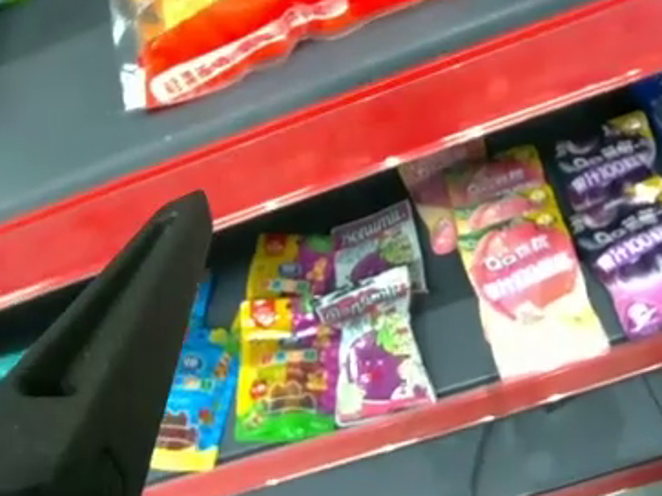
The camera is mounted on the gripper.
<question>Tell me how far into the scene the surface at column 608, row 469 sits, measured from the camera. I need it in cm.</question>
<answer>83.2 cm</answer>
<question>What is the distance between the camera and the surface at column 152, row 351, in cm?</question>
<answer>9.9 cm</answer>
<question>Is the camera more than 30 cm away from the surface at column 409, row 247? (Y/N)</question>
<answer>Y</answer>
<question>Depth comparison between the surface at column 493, row 389 and the surface at column 363, row 10: which is farther?</question>
<answer>the surface at column 493, row 389</answer>
<question>What is the depth value of the surface at column 602, row 84, in cm?</question>
<answer>25.4 cm</answer>
